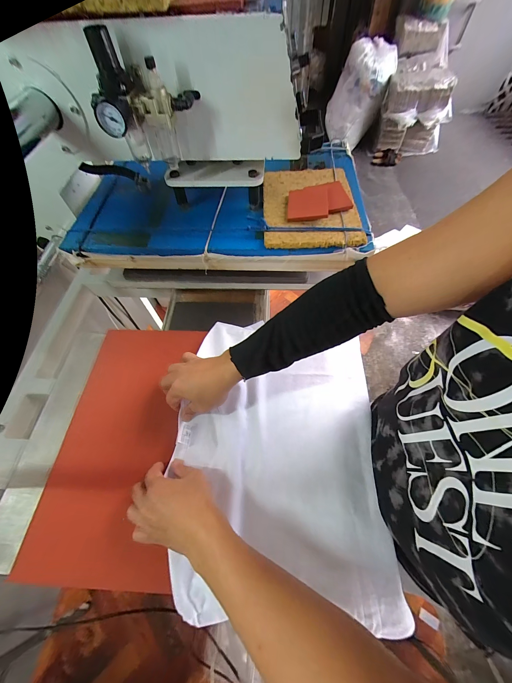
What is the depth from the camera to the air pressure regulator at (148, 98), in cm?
36.2
